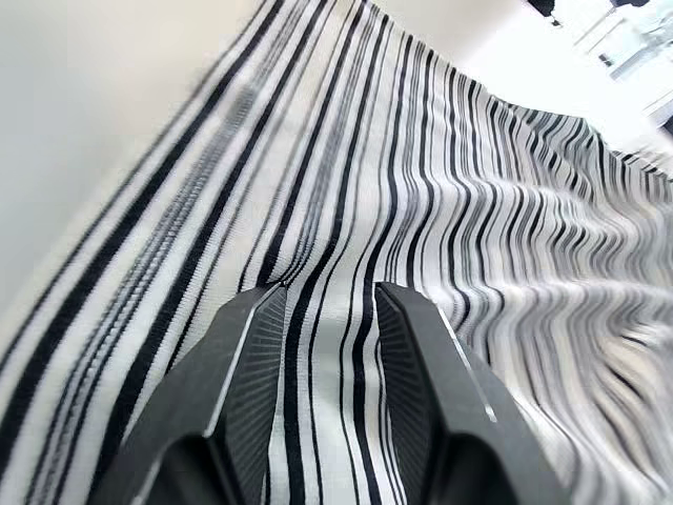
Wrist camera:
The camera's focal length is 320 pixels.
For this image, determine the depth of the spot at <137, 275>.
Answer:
8.5 cm, roughly.
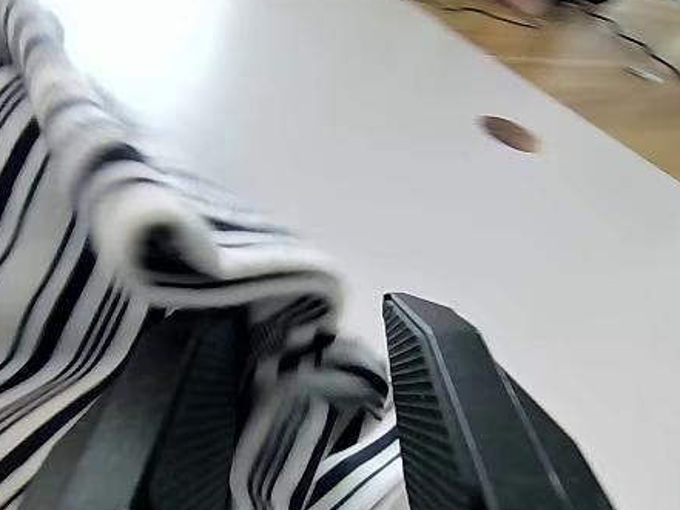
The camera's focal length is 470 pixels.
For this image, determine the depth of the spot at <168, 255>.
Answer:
6.9 cm, roughly.
